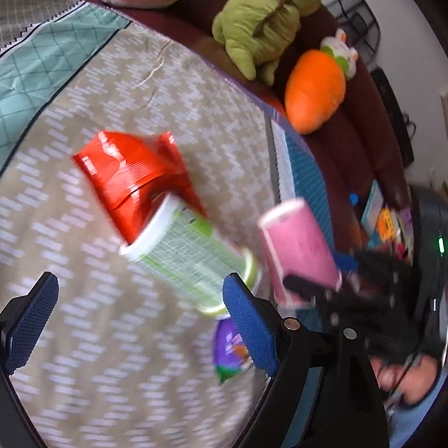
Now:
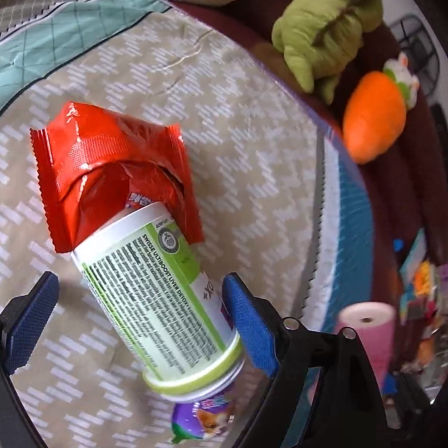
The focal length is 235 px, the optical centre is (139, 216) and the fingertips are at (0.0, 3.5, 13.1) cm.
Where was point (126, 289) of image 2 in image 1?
[178, 257]
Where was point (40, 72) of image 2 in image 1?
[44, 97]
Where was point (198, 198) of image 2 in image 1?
[193, 187]
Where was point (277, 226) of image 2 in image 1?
[247, 199]
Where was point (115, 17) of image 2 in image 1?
[88, 37]
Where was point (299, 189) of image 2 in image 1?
[258, 167]
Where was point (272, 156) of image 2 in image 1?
[233, 145]
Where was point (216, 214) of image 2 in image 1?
[205, 197]
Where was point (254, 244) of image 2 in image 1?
[235, 216]
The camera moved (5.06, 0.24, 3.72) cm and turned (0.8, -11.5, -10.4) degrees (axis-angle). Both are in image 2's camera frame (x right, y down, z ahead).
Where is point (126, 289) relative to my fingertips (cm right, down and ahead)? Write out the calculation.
Match in image 1: (178, 257)
Lens distortion: small
With the camera's turn undone = (178, 257) rotated by (-0.8, 11.5, 10.4) degrees = (220, 274)
Shift in x = 220 - 126 = 94 px
Pixels from centre = 220 - 139 = 81 px
Depth = (focal length × move right - pixels from centre × move ahead) / shift = (235 × 5.06 - 81 × 3.72) / 94 = (1189.1 - 301.32) / 94 = 887.78 / 94 = 9.4 cm
Right of the camera ≈ -0.5 cm
Down from the camera ≈ 3.1 cm
Offset = (right, down, depth) - fingertips = (-0.5, 3.1, 9.4) - (0.0, 3.5, 13.1) = (-0.5, -0.4, -3.7) cm
Is that point where the fingertips would close? maybe
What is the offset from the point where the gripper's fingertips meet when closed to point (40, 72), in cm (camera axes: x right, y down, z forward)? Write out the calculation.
Match in image 1: (44, 97)
Lens distortion: too large to triangulate
Depth by eye ≈ 14.6 cm
Right of the camera ≈ -7.7 cm
Down from the camera ≈ -11.1 cm
Offset = (right, down, depth) - fingertips = (-7.7, -11.1, 14.6) - (0.0, 3.5, 13.1) = (-7.7, -14.6, 1.5) cm
Is that point where the fingertips would close? no
